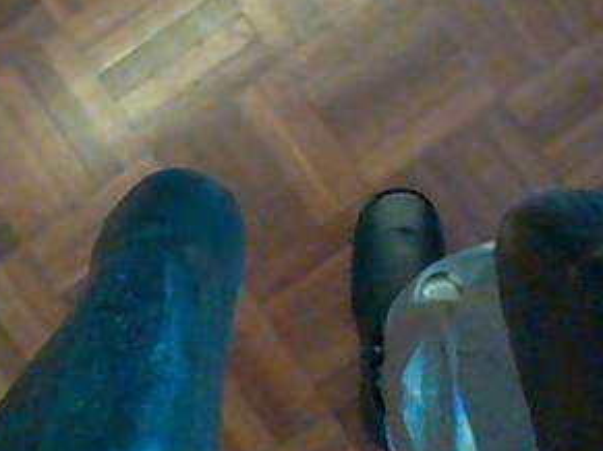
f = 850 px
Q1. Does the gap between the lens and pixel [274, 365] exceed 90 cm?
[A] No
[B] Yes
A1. A

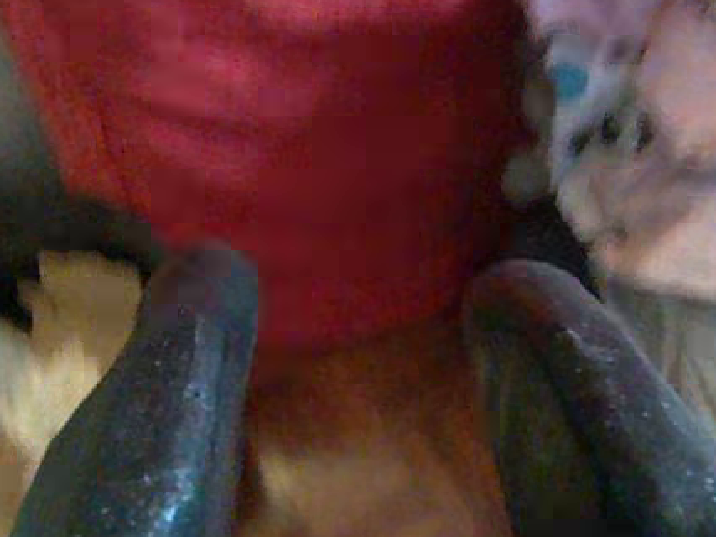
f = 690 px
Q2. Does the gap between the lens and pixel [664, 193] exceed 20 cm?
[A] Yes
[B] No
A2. A

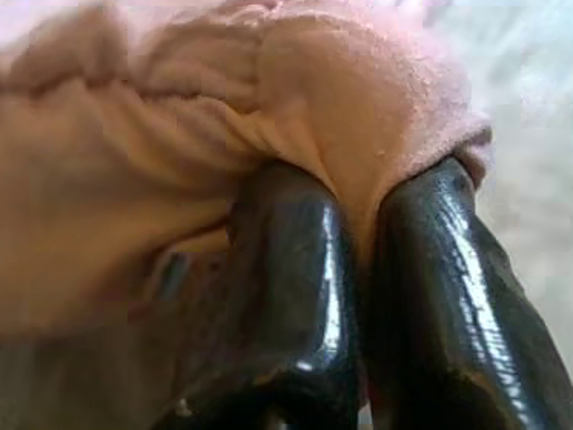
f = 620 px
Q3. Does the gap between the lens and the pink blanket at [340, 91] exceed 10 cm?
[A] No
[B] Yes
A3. A

